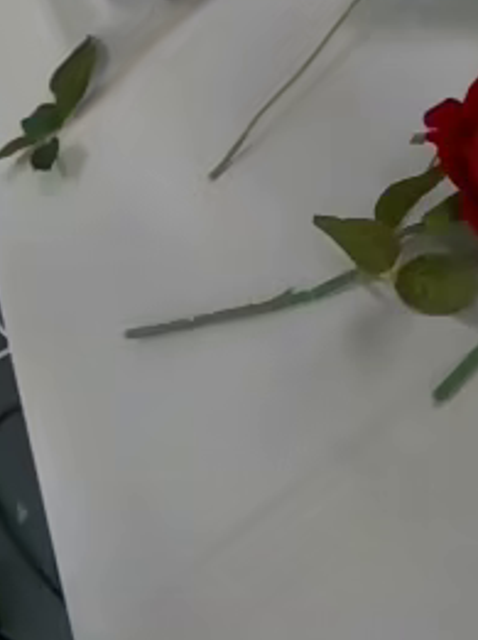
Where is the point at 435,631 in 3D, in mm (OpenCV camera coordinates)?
(83, 128, 423)

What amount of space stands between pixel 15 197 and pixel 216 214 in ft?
0.719

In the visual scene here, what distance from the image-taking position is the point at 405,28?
0.599 metres

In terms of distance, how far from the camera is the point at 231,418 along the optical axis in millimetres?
538

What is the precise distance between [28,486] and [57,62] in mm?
1105

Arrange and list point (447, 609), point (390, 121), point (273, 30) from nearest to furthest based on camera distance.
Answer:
point (447, 609) → point (390, 121) → point (273, 30)

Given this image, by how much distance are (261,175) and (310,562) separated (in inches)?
9.80

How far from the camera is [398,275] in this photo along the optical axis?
1.678 ft

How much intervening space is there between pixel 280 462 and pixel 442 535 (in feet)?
0.323

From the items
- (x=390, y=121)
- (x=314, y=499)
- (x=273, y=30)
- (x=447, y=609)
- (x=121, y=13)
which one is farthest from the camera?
(x=121, y=13)

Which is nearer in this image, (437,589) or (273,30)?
(437,589)

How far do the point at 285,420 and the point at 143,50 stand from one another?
379mm

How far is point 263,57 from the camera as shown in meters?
0.668

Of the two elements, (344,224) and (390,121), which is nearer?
(344,224)

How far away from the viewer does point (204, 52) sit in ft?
2.341

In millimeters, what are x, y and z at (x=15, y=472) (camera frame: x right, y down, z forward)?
(-399, 266, 1828)

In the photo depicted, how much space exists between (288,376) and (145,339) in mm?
115

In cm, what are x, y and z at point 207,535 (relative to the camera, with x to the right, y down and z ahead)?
(-1.5, 10.7, 51.4)

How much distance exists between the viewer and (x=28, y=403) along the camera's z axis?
2.104 feet

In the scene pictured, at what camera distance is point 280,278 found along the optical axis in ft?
1.848

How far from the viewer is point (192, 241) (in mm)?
622

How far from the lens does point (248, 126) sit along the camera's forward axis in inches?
25.28
